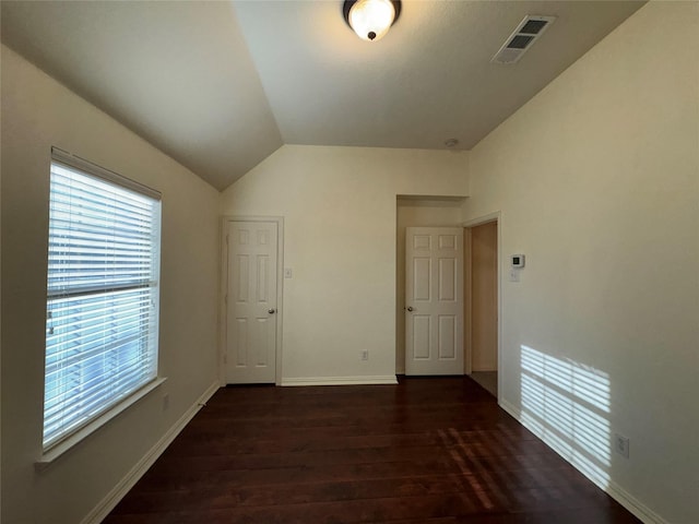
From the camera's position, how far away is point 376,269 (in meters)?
3.40

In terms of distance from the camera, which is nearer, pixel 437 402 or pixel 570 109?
pixel 570 109

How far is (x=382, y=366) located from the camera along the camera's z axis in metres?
3.38

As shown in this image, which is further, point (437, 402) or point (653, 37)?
point (437, 402)

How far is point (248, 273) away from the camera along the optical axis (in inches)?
131

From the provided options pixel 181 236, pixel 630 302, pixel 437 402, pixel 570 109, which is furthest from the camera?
pixel 437 402

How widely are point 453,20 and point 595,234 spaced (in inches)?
64.0

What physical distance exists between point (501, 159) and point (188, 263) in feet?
10.8

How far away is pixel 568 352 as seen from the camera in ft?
6.63

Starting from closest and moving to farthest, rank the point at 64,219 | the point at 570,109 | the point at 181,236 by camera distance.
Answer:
the point at 64,219 < the point at 570,109 < the point at 181,236

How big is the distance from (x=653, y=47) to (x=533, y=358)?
2208 mm

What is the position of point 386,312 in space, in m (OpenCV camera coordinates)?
(0.46, 0.63, 3.40)

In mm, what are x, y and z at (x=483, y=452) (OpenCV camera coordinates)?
(1030, 1467, 2096)

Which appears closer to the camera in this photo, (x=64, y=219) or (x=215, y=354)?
(x=64, y=219)

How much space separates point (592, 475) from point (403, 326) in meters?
2.12

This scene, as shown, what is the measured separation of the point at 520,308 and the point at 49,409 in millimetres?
3299

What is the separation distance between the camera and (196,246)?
270cm

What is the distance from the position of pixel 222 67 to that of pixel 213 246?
6.12ft

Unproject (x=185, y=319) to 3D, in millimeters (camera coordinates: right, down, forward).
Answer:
(-1509, 527, 2500)

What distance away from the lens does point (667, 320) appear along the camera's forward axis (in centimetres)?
143

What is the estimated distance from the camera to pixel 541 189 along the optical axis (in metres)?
2.30

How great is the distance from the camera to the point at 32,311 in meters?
1.19

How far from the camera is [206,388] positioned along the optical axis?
117 inches
